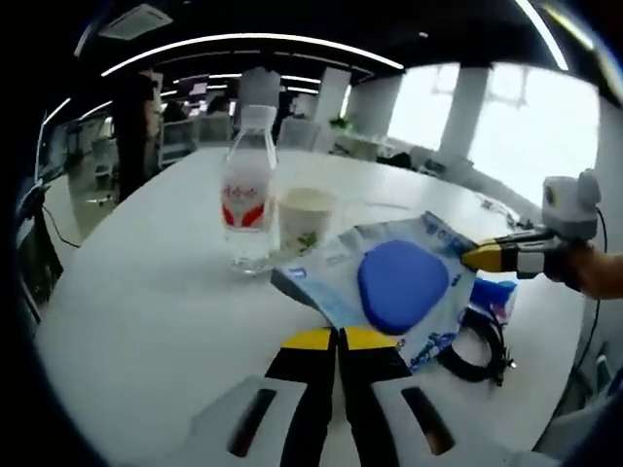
I need to know which of the point at 307,100 and the point at 182,347 is farther from the camera. -> point at 307,100
Range to the point at 263,328? Measure in m. -> 0.17
Who is nearer to the camera, the point at 175,241 or the point at 388,90? -> point at 175,241
depth of the point at 384,111
Measure in m. -> 4.04
In this picture, how far from the camera is the point at 494,191? Measure in m. -> 1.90
